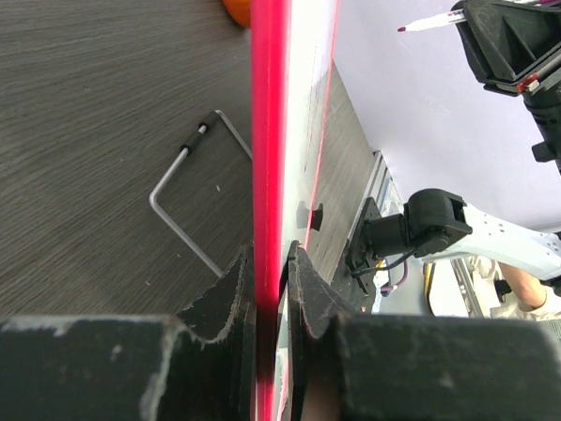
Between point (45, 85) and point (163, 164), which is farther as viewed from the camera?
point (163, 164)

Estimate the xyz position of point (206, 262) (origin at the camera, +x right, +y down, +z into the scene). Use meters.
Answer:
(-0.058, 0.041, 0.289)

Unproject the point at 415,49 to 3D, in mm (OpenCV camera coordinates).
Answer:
(264, -314, 714)

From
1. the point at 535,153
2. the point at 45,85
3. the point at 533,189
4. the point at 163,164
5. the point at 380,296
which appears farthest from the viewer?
the point at 533,189

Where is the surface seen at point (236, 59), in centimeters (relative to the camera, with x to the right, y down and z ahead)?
(-5.0, -17.0, 41.2)

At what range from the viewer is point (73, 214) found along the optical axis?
0.210 meters

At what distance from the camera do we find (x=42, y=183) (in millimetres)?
200

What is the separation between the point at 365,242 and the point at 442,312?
1.553ft

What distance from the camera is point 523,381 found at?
0.031 metres

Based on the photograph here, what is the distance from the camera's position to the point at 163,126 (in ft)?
0.950

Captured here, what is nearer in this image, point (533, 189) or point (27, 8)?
point (27, 8)

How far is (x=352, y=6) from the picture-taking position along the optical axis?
708 millimetres

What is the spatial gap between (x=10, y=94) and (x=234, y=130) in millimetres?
201

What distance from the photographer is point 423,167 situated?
840mm

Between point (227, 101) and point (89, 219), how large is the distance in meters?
0.206

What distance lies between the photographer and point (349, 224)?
1.884 ft

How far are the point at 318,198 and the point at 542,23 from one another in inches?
11.57

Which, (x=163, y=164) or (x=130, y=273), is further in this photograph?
(x=163, y=164)

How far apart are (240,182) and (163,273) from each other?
0.133 m

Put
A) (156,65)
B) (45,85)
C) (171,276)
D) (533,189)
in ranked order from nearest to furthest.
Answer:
(45,85) < (171,276) < (156,65) < (533,189)

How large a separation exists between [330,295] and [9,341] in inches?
2.82

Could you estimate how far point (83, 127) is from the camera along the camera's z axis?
23.0cm

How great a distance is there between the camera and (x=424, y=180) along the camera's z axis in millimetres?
859
